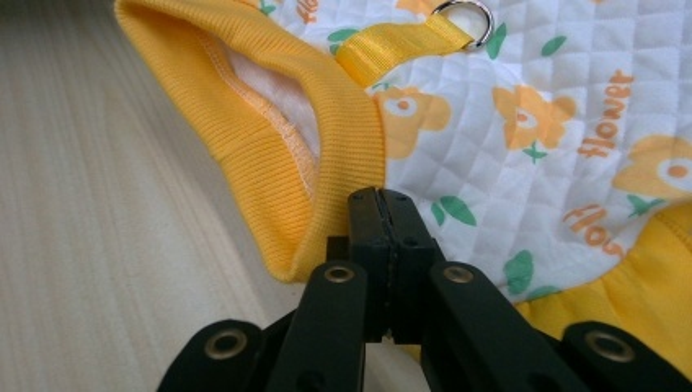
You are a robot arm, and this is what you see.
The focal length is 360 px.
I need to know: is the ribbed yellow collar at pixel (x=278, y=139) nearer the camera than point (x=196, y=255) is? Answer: yes
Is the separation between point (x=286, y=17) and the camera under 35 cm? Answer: yes
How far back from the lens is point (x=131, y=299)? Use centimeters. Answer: 12.2 cm
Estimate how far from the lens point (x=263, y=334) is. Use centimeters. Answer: 6.2 cm
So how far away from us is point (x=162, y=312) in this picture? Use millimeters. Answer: 119 mm
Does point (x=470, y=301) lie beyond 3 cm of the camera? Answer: yes
